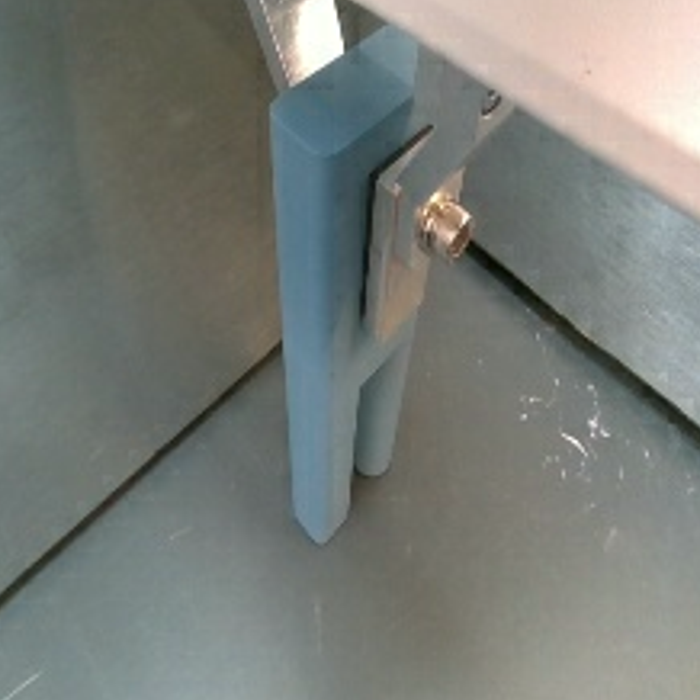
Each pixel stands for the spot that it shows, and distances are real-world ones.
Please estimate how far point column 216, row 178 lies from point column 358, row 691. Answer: Approximately 181 mm.
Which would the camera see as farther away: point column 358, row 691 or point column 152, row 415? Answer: Point column 152, row 415.
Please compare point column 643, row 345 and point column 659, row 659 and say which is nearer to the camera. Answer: Point column 659, row 659.
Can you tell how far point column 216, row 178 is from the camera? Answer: Approximately 240 mm.
